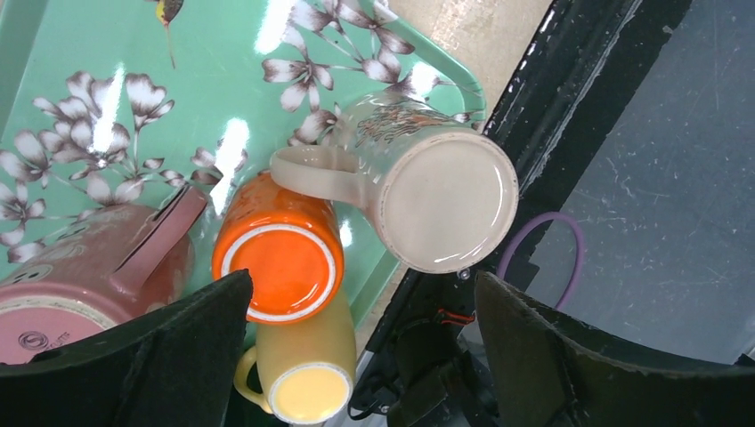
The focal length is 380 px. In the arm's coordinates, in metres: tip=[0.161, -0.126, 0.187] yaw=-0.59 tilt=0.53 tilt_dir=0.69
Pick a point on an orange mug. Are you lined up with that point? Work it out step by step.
Orange mug: pixel (279, 240)
Where the gripper would land: (334, 175)
Gap right in the picture ≈ -0.039 m
Gap up in the picture ≈ -0.020 m
Picture right, in the arm's axes = (cos(yaw), sin(yaw)) = (cos(-0.59), sin(-0.59)) = (0.831, -0.556)
Picture up, in the arm's axes = (-sin(yaw), cos(yaw)) = (0.556, 0.831)
Move = gap right × picture right + gap up × picture up = -0.039 × (0.831, -0.556) + (-0.020) × (0.556, 0.831) = (-0.044, 0.005) m
Goal = tip + move = (0.161, -0.126) + (-0.044, 0.005) = (0.117, -0.121) m
Length of the move = √((-0.044)² + 0.005²) = 0.044 m
Lined up (within 0.02 m)? 0.044 ≥ 0.02, so no
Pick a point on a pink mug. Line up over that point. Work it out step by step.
Pink mug: pixel (111, 271)
Where the gripper would land: (334, 175)
Gap right in the picture ≈ -0.129 m
Gap up in the picture ≈ -0.029 m
Picture right, in the arm's axes = (cos(yaw), sin(yaw)) = (cos(-0.59), sin(-0.59)) = (0.831, -0.556)
Picture up, in the arm's axes = (-sin(yaw), cos(yaw)) = (0.556, 0.831)
Move = gap right × picture right + gap up × picture up = -0.129 × (0.831, -0.556) + (-0.029) × (0.556, 0.831) = (-0.123, 0.048) m
Goal = tip + move = (0.161, -0.126) + (-0.123, 0.048) = (0.038, -0.078) m
Length of the move = √((-0.123)² + 0.048²) = 0.132 m
Lined up before the move (within 0.02 m)? 0.132 ≥ 0.02, so no
